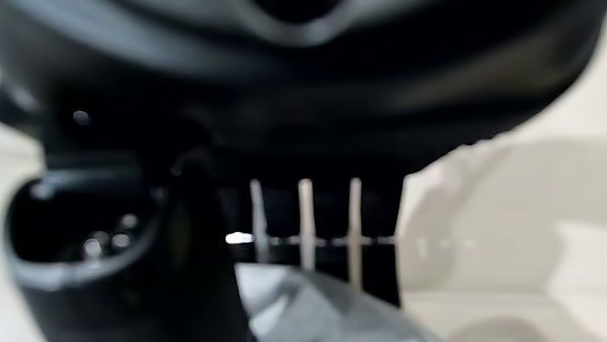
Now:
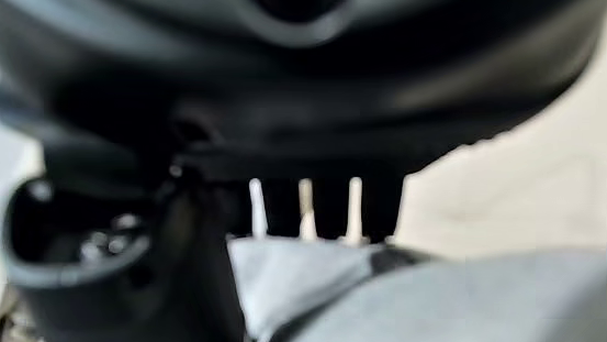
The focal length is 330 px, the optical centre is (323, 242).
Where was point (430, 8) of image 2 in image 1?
on the gripper
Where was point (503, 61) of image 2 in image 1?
on the gripper
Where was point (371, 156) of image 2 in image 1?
on the gripper
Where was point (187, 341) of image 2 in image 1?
on the gripper
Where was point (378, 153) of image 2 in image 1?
on the gripper
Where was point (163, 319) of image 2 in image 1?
on the gripper
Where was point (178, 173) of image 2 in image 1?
on the gripper
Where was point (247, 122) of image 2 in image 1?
on the gripper
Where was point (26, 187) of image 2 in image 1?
on the gripper
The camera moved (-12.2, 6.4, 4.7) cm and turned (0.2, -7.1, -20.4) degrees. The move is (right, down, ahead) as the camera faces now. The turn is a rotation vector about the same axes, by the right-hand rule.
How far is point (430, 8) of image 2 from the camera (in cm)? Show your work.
In image 1: it moves with the camera, so can't triangulate
Estimated depth ≈ 4.3 cm
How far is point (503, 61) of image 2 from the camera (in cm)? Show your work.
In image 1: it moves with the camera, so can't triangulate
Estimated depth ≈ 4.9 cm
